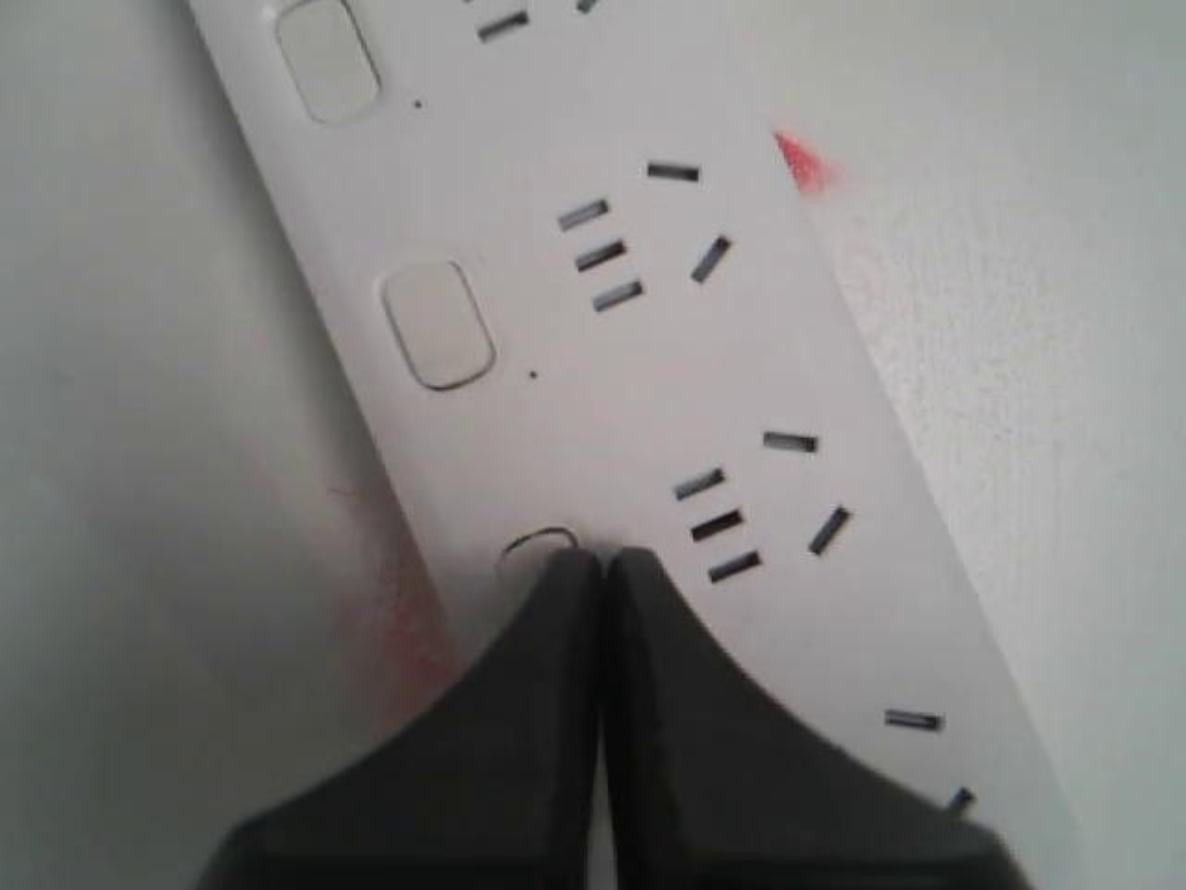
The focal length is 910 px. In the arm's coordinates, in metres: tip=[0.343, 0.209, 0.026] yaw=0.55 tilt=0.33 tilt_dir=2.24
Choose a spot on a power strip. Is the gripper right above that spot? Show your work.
Power strip: at (595, 334)
Where the gripper would land: (604, 595)
Offset right in the picture ≈ -0.002 m
Offset up in the picture ≈ 0.044 m
Picture right, in the arm's axes = (cos(yaw), sin(yaw)) = (cos(0.55), sin(0.55)) = (0.853, 0.523)
Picture up, in the arm's axes = (-sin(yaw), cos(yaw)) = (-0.523, 0.853)
Move = offset right · picture right + offset up · picture up = -0.002 · (0.853, 0.523) + 0.044 · (-0.523, 0.853) = (-0.025, 0.036) m
Target = tip + move = (0.343, 0.209) + (-0.025, 0.036) = (0.318, 0.245) m
Distance to move = √((-0.025)² + 0.036²) = 0.044 m
Lined up (within 0.02 m)? 0.044 ≥ 0.02, so no
